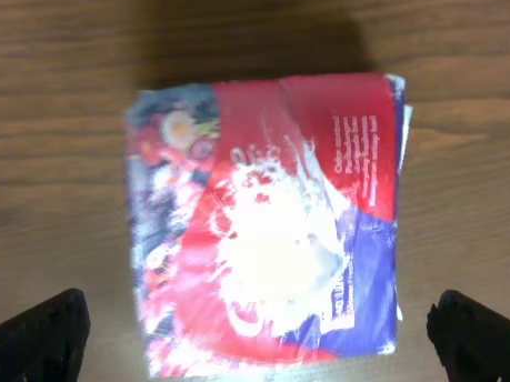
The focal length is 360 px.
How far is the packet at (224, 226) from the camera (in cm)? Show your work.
Physical size ≈ 10.8 cm
Edges: (133, 232), (395, 217)
Size in pixels = √((395 - 133)² + (232 - 217)²) = 262 px
Depth = focal length · physical size / size in pixels = 360 · 10.8 / 262 = 14.8 cm
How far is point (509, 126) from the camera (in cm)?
20.8
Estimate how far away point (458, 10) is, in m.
0.196
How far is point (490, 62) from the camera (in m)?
0.201
